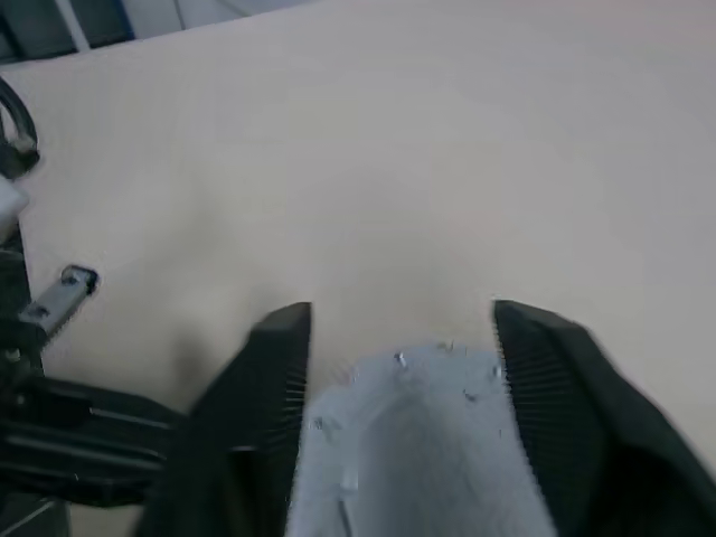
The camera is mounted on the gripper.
**Camera-to-point (x=86, y=271) range?
[A] 16.6 cm [B] 58.3 cm [C] 109.1 cm [D] 31.1 cm**
[A] 16.6 cm

**Distance between point (x=433, y=480) and point (x=52, y=451) please
[A] 10.5 cm [B] 4.6 cm [C] 3.1 cm [D] 7.0 cm**
[A] 10.5 cm

**what is distance of point (x=430, y=470) to the camera
[A] 16.6 cm [B] 11.4 cm [C] 24.2 cm [D] 7.8 cm**
[B] 11.4 cm

**Depth of point (x=426, y=389) from the viewer?
[A] 8.9 cm [B] 4.2 cm [C] 6.1 cm [D] 13.0 cm**
[D] 13.0 cm

**Estimate, in the real 3D scene, the distance from point (x=530, y=344) to point (x=611, y=374).**
1.7 cm

**Of point (x=52, y=451) and point (x=611, y=374), which sits deeper in the scene?
[A] point (x=611, y=374) [B] point (x=52, y=451)**
[B] point (x=52, y=451)

**Would you say point (x=433, y=480) or point (x=530, y=344) is farther from the camera?
[A] point (x=530, y=344) [B] point (x=433, y=480)**
[B] point (x=433, y=480)

